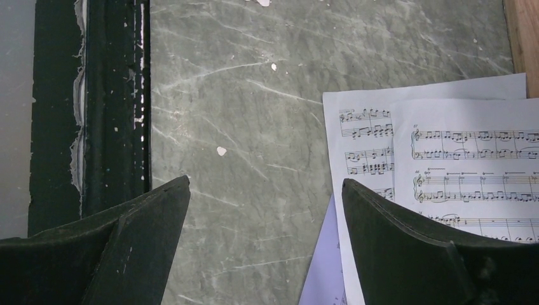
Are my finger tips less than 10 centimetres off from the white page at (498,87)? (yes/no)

no

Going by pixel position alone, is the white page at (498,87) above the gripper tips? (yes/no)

yes

